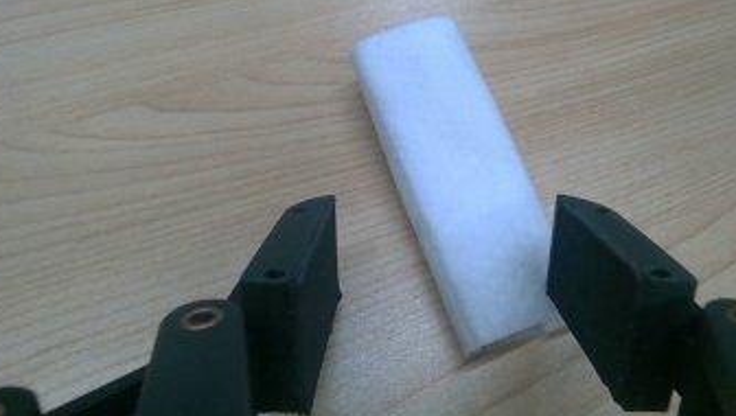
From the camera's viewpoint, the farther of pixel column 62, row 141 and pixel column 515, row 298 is pixel column 62, row 141.
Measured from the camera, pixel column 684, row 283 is 0.062 metres away.
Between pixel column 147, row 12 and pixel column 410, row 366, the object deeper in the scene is pixel column 147, row 12.
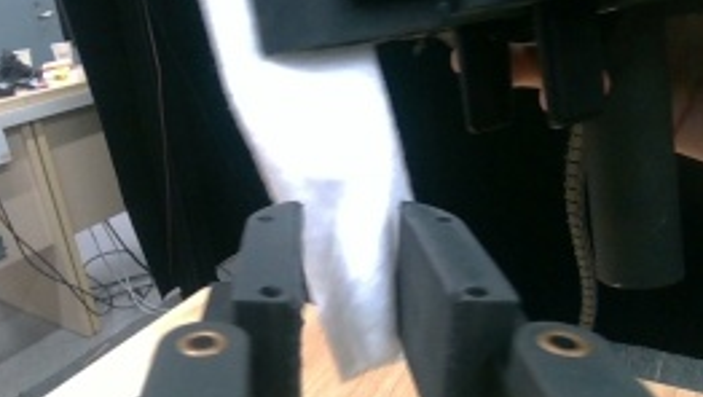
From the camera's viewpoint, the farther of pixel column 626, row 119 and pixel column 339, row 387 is pixel column 339, row 387.
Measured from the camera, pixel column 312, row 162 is 0.101 metres away.
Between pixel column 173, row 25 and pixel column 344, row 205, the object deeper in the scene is pixel column 173, row 25.
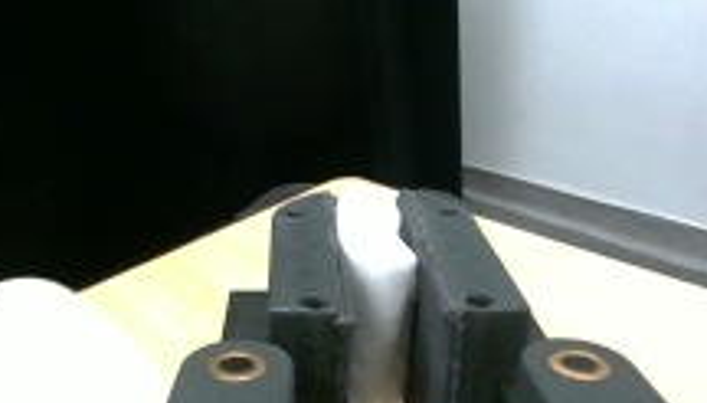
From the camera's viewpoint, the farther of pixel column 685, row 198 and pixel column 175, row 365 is pixel column 685, row 198.
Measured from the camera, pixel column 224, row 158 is 1.576 metres away.
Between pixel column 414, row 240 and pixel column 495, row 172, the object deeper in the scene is pixel column 495, row 172.
